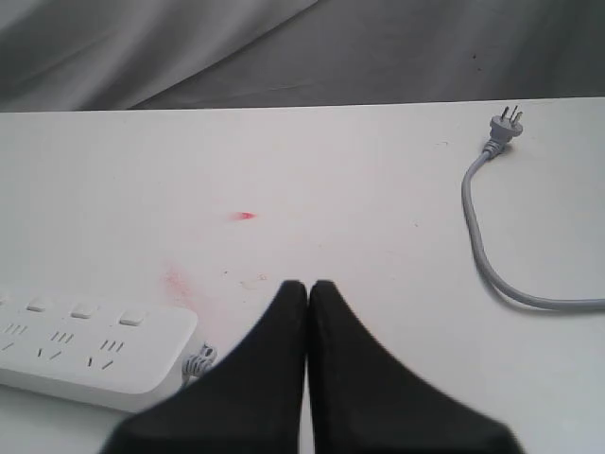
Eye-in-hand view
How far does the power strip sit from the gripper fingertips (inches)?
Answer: ~9.9 in
